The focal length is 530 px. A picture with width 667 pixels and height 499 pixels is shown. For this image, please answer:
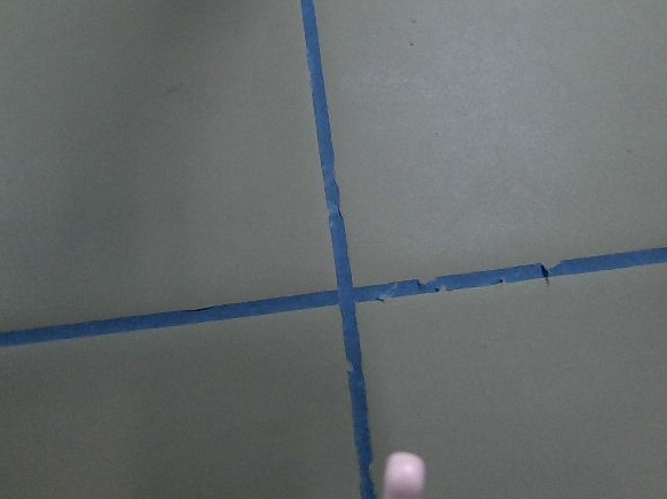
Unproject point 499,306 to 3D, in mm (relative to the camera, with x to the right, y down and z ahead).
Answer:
(104, 36, 330)

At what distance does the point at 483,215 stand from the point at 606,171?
8.9 centimetres

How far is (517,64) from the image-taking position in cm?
38.3

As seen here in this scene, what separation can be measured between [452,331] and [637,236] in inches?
5.33

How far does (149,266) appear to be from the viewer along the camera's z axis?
1.177 ft

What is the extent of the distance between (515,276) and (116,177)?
28.3 cm

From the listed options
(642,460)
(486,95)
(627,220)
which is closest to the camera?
(642,460)

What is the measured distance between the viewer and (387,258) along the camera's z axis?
34.6 centimetres

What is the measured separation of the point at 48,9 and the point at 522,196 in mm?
401

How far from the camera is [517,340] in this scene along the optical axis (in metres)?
0.322

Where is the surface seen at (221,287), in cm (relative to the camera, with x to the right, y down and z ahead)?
(-7.3, 2.5, 34.9)

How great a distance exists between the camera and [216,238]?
0.361m

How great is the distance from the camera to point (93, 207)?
0.376 meters

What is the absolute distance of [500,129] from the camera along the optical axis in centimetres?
36.8

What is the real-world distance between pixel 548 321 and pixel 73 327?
0.997 feet

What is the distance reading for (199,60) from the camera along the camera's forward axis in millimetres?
408

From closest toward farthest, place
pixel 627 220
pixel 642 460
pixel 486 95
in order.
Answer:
pixel 642 460
pixel 627 220
pixel 486 95

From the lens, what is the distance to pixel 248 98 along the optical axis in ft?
1.291

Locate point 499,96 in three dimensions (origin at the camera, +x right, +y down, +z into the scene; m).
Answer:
(0.118, -0.109, 0.376)

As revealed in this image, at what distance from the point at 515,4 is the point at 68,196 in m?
0.358

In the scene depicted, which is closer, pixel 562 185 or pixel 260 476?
pixel 260 476

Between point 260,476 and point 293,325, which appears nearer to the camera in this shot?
point 260,476
